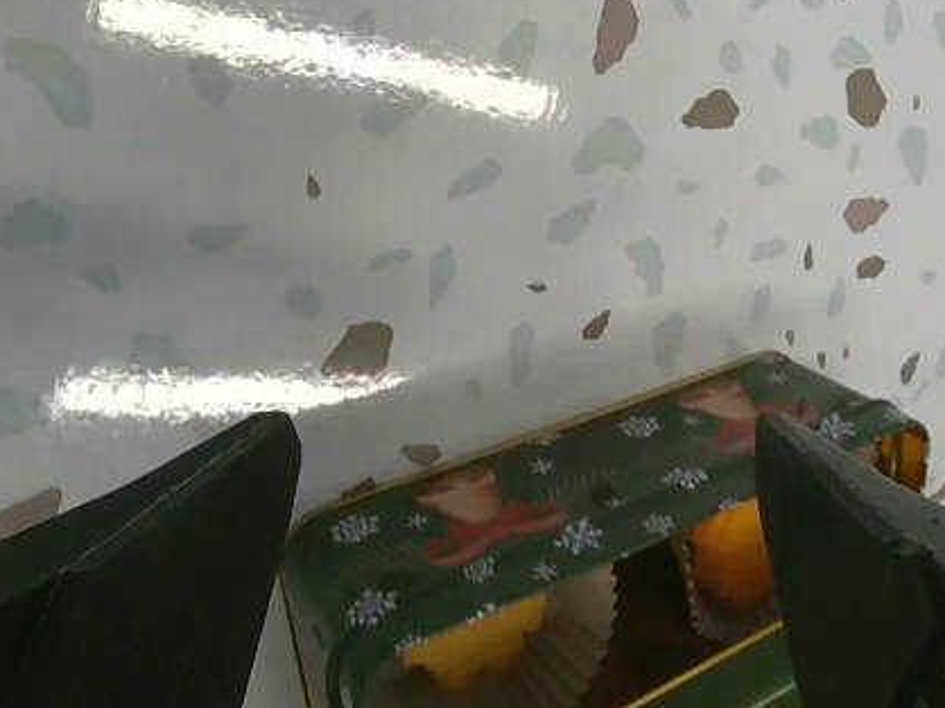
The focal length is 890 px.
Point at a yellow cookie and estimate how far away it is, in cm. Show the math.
Pixel: (478, 645)
Opposite edges: (428, 671), (546, 622)
Apparent span = sqrt((546 - 428)^2 + (671 - 622)^2) = 128 px
Real span: about 3.3 cm
Depth = focal length * real span / apparent span = 890 * 3.3 / 128 = 22.9 cm
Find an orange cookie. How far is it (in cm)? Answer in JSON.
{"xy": [735, 555], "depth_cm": 25.3}
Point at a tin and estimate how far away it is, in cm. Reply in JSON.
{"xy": [557, 491], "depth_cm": 21.4}
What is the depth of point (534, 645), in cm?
23.1
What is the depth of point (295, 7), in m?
0.180
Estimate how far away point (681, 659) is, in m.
0.233
